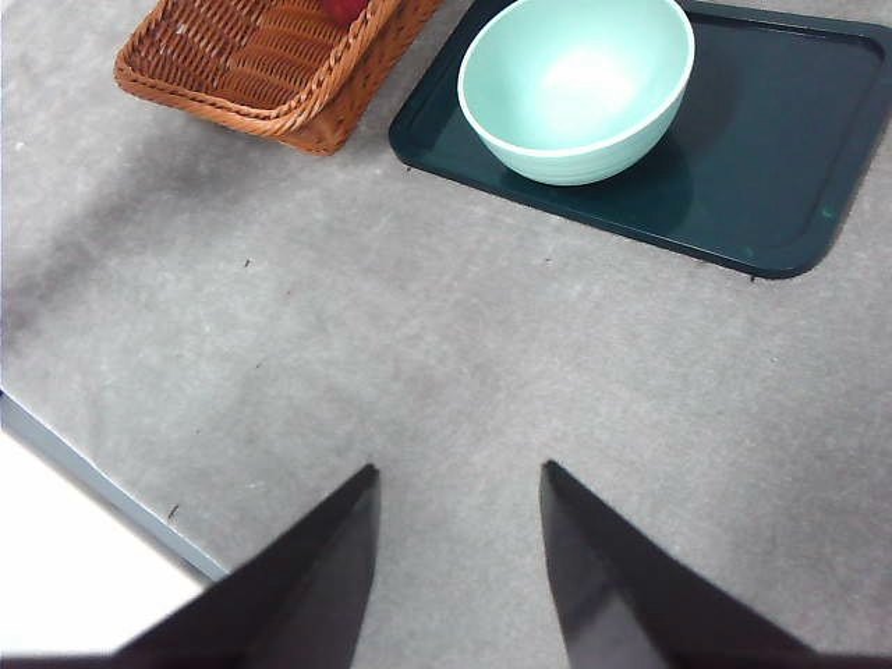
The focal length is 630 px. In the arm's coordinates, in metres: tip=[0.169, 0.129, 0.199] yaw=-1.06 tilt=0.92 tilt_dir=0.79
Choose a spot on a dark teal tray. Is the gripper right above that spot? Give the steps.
Dark teal tray: at (747, 184)
Where the gripper would land: (595, 592)
Offset right in the image: about 0.098 m
Offset up in the image: about 0.194 m
Image right, in the arm's axes = (cos(yaw), sin(yaw)) = (cos(-1.06), sin(-1.06)) = (0.489, -0.872)
Image up, in the arm's axes = (-sin(yaw), cos(yaw)) = (0.872, 0.489)
Move = offset right * image right + offset up * image up = 0.098 * (0.489, -0.872) + 0.194 * (0.872, 0.489) = (0.217, 0.009) m
Target = tip + move = (0.169, 0.129) + (0.217, 0.009) = (0.386, 0.138) m
Distance to move = sqrt(0.217^2 + 0.009^2) = 0.217 m
Lined up (within 0.02 m)? 0.217 >= 0.02, so no
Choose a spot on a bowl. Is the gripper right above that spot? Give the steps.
Bowl: at (572, 84)
Where the gripper would land: (595, 592)
Offset right in the image: about 0.016 m (measured parallel to the ground, though from here the point appears left of the landing spot)
Offset up in the image: about 0.283 m
Image right, in the arm's axes = (cos(yaw), sin(yaw)) = (cos(-1.06), sin(-1.06)) = (0.489, -0.872)
Image up, in the arm's axes = (-sin(yaw), cos(yaw)) = (0.872, 0.489)
Move = offset right * image right + offset up * image up = 0.016 * (0.489, -0.872) + 0.283 * (0.872, 0.489) = (0.255, 0.124) m
Target = tip + move = (0.169, 0.129) + (0.255, 0.124) = (0.424, 0.253) m
Distance to move = sqrt(0.255^2 + 0.124^2) = 0.284 m
Lined up (within 0.02 m)? 0.284 >= 0.02, so no
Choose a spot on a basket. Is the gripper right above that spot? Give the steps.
Basket: at (268, 68)
Where the gripper would land: (595, 592)
Offset right in the image: about -0.202 m
Offset up in the image: about 0.365 m
Image right, in the arm's axes = (cos(yaw), sin(yaw)) = (cos(-1.06), sin(-1.06)) = (0.489, -0.872)
Image up, in the arm's axes = (-sin(yaw), cos(yaw)) = (0.872, 0.489)
Move = offset right * image right + offset up * image up = -0.202 * (0.489, -0.872) + 0.365 * (0.872, 0.489) = (0.220, 0.355) m
Target = tip + move = (0.169, 0.129) + (0.220, 0.355) = (0.389, 0.484) m
Distance to move = sqrt(0.220^2 + 0.355^2) = 0.418 m
Lined up (within 0.02 m)? 0.418 >= 0.02, so no
